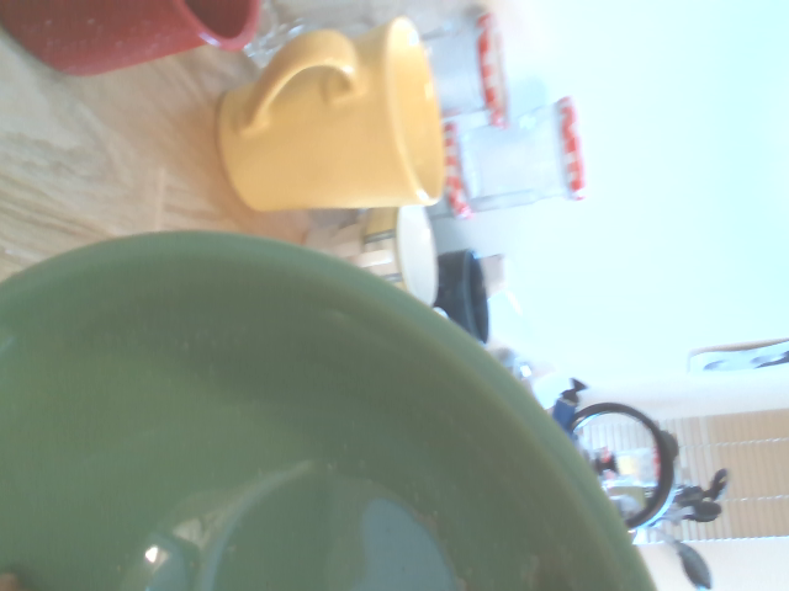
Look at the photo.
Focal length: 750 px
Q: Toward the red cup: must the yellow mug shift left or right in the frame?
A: left
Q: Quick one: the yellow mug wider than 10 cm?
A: yes
